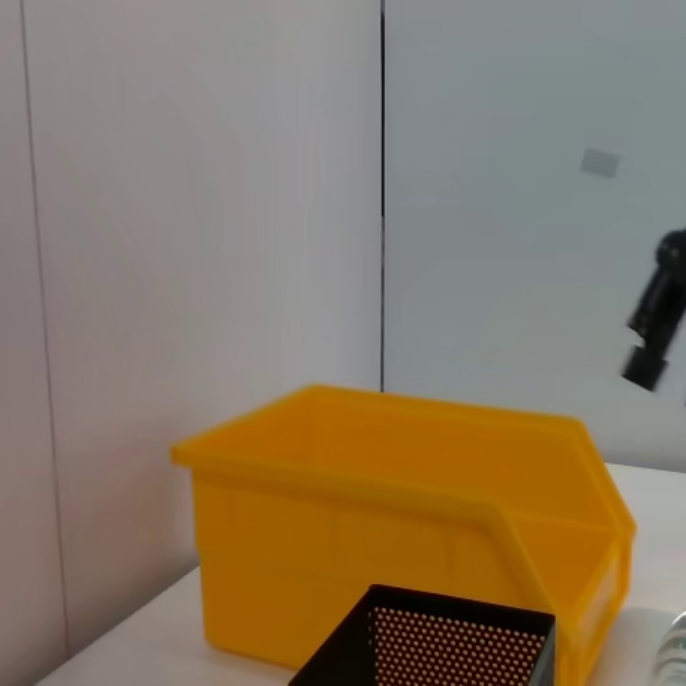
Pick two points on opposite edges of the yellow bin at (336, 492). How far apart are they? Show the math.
Actual size ≈ 23.6 cm
Opposite edges: (196, 519), (630, 548)
Size in the image = √((630 - 196)² + (548 - 519)²) = 435 px
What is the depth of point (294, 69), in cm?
68.7
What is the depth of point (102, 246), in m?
0.518
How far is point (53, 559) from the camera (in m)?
0.505
